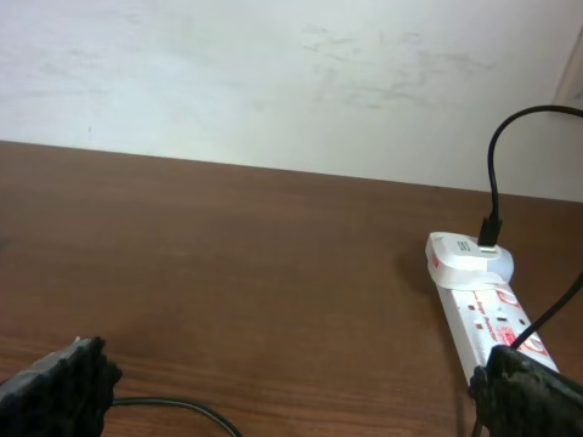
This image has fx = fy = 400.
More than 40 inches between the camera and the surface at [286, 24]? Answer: No
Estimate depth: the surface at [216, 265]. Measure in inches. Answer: About 15.8 inches
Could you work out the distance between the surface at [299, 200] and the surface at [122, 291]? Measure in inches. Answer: About 10.4 inches
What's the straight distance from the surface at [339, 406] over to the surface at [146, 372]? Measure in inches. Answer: About 5.5 inches
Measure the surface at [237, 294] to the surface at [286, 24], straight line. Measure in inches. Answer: About 14.7 inches
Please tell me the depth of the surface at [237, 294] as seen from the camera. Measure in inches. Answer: About 14.5 inches
